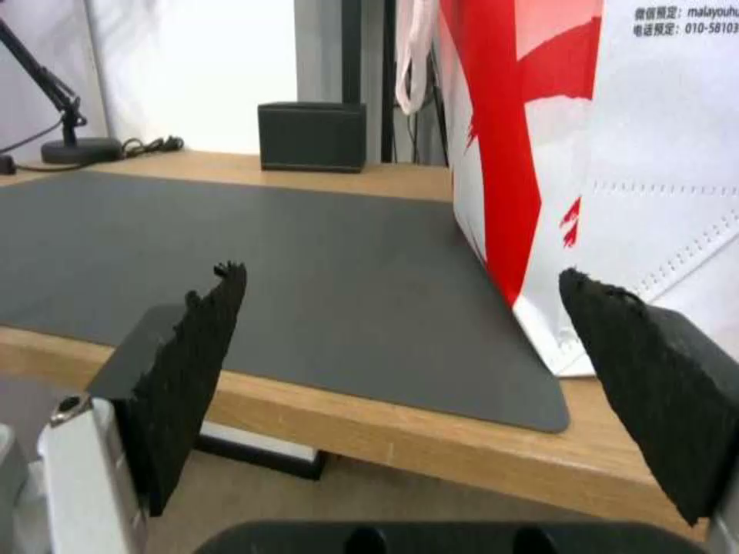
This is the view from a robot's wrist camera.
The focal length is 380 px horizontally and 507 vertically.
Q1. closest to cam between the spot at pixel column 676, row 70 and the spot at pixel column 385, row 204?
A1. The spot at pixel column 676, row 70.

Q2. Distance of the bag near column 616, row 153 from camera < 0.1 m? Write 1 for yes and 0 for no.
A2. 0

Q3. Estimate how far from the lens the spot at pixel column 474, row 383 is.
A3. 0.248 m.

Q4. Estimate how far from the lens the spot at pixel column 129, row 90 is.
A4. 0.959 m.

Q5. Give the depth of the spot at pixel column 125, row 323 relative to the camera.
A5. 0.302 m.

Q6. depth from camera for the spot at pixel column 195, row 104
A6. 0.921 m.

Q7. Not the pixel distance, the real one: how far is the bag near column 616, row 153 from the spot at pixel column 676, row 70?
A7. 0.039 m.

